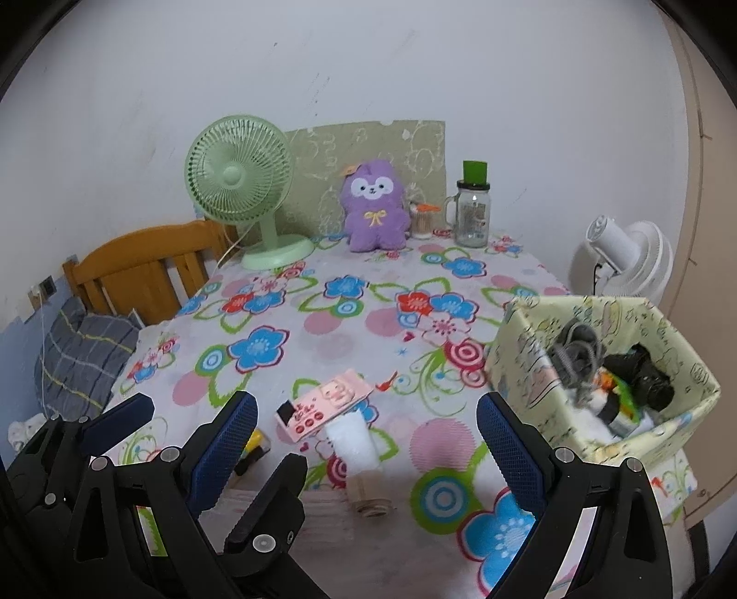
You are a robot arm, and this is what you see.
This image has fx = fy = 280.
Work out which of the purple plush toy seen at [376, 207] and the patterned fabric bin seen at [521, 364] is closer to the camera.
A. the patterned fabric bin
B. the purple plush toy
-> A
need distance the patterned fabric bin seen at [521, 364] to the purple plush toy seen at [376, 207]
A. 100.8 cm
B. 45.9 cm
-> B
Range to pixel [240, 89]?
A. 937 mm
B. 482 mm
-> B
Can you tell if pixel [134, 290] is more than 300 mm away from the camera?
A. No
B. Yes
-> B
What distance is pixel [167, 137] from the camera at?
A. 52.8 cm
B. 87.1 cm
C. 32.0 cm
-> A
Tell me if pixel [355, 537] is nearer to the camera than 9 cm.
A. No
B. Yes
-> A
